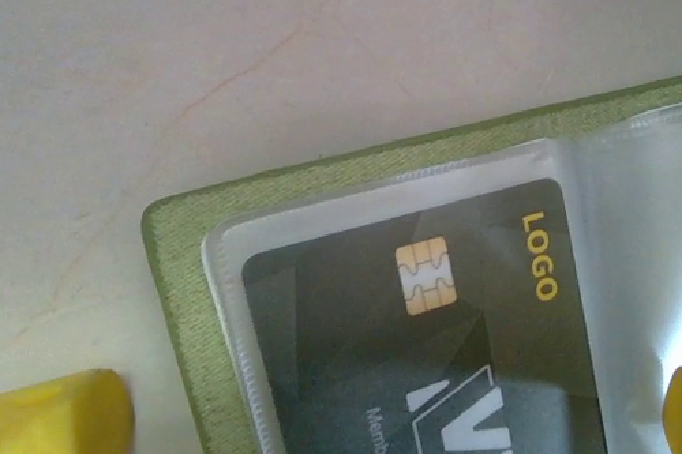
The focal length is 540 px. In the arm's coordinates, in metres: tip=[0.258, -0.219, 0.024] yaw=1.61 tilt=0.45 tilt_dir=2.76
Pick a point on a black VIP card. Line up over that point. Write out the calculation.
Black VIP card: at (467, 348)
Where the gripper would land: (394, 396)
Offset right in the picture ≈ 0.011 m
Offset up in the picture ≈ 0.010 m
Picture right, in the arm's axes = (cos(yaw), sin(yaw)) = (cos(1.61), sin(1.61)) = (-0.039, 0.999)
Picture up, in the arm's axes = (-sin(yaw), cos(yaw)) = (-0.999, -0.039)
Move = offset right · picture right + offset up · picture up = 0.011 · (-0.039, 0.999) + 0.010 · (-0.999, -0.039) = (-0.010, 0.011) m
Target = tip + move = (0.258, -0.219) + (-0.010, 0.011) = (0.248, -0.208) m
Length of the move = √((-0.010)² + 0.011²) = 0.015 m
Lined up to begin with (within 0.02 m)? 0.015 < 0.02, so yes
